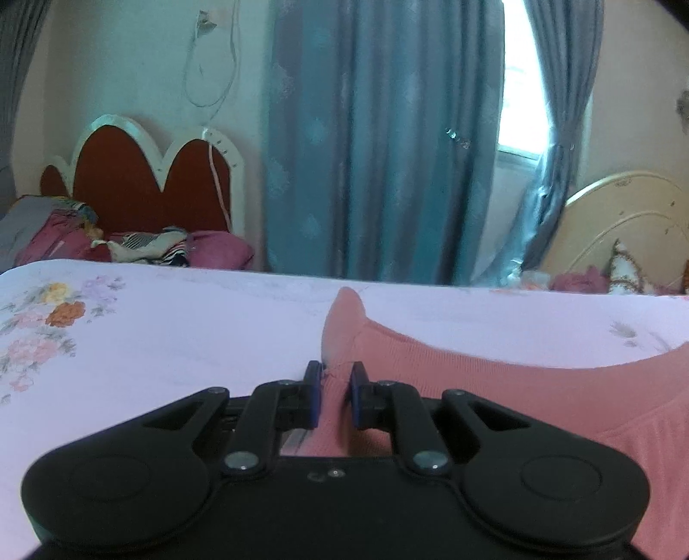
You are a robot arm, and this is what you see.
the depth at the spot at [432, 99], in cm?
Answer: The camera is 97.9 cm from the spot at [432, 99].
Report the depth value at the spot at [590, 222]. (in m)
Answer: Estimated at 1.112 m.
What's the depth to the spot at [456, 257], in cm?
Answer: It's 120.8 cm away.
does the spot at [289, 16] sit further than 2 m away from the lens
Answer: No
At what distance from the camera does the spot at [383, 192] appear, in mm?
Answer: I'd say 1174 mm.
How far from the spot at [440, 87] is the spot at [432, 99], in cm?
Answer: Around 6.0 cm, point to point.
